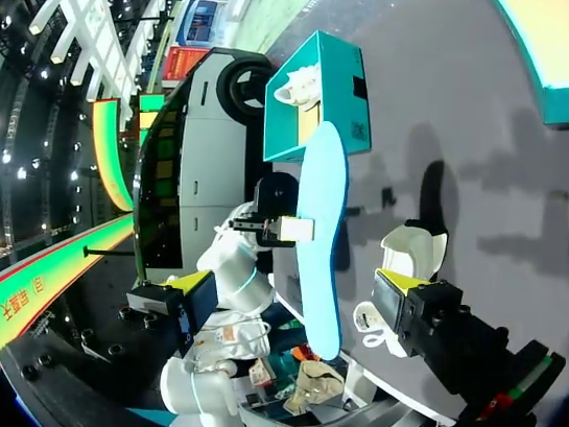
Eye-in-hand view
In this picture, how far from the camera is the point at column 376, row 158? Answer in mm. Maybe 469 millimetres.
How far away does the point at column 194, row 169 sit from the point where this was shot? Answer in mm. 2404 millimetres or so.
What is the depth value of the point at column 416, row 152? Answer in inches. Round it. Close to 14 inches.
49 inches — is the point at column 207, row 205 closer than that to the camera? Nope.
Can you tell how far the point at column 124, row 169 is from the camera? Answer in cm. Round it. The depth is 534 centimetres.
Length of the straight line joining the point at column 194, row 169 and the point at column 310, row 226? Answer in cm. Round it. Straight line: 249 centimetres.
